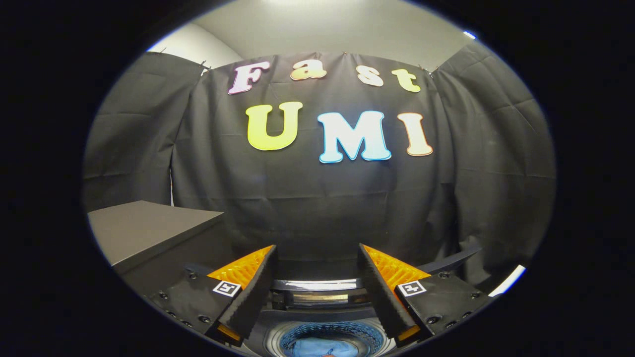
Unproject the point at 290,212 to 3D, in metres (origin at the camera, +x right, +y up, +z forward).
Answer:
(-0.150, -0.149, 0.754)

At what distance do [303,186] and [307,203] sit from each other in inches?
3.75

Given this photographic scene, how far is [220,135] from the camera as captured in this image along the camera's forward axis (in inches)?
28.36

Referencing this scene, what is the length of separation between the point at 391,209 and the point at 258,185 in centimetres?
66.6

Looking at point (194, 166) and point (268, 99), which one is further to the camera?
point (268, 99)

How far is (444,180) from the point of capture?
2.328ft

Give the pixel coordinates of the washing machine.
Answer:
[278,342]

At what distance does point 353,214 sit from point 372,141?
412mm

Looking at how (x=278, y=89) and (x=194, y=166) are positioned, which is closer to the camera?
(x=194, y=166)

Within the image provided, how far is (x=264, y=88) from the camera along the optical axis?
0.770 m

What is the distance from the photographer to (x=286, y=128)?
76.8 centimetres

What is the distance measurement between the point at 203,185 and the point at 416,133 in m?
1.183

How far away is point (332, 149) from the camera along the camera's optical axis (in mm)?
748

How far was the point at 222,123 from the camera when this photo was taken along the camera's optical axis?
2.374ft

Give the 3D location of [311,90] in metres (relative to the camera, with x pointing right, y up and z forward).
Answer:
(-0.061, 0.616, 0.772)

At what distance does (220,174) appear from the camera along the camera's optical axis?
0.728m

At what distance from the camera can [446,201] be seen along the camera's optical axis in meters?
0.705

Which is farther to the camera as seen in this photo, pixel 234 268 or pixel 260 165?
pixel 260 165
